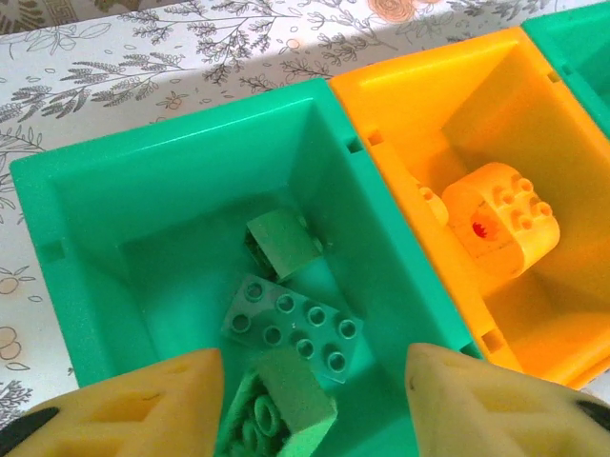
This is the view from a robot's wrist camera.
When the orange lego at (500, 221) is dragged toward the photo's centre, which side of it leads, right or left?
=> Left
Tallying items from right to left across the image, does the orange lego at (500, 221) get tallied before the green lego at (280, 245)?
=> Yes
